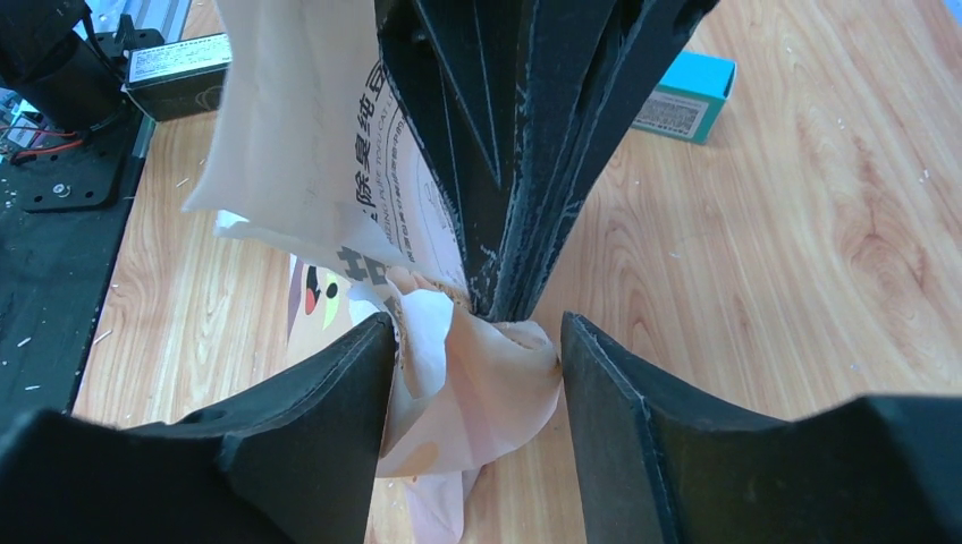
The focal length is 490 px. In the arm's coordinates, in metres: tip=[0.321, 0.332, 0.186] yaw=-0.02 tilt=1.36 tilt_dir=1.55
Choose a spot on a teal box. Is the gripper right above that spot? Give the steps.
Teal box: at (680, 112)
Where the gripper would land: (456, 328)
Error right in the picture: about 0.156 m
Error up in the picture: about 0.218 m
Picture right, in the arm's axes = (cos(yaw), sin(yaw)) = (cos(-0.02), sin(-0.02)) = (1.000, -0.020)
Picture up, in the arm's axes = (-sin(yaw), cos(yaw)) = (0.020, 1.000)
Move = error right * picture right + error up * picture up = 0.156 * (1.000, -0.020) + 0.218 * (0.020, 1.000) = (0.160, 0.215) m
Target = tip + move = (0.321, 0.332) + (0.160, 0.215) = (0.481, 0.547) m
Length of the move = sqrt(0.160^2 + 0.215^2) = 0.268 m
Lined up (within 0.02 m)? 0.268 >= 0.02, so no
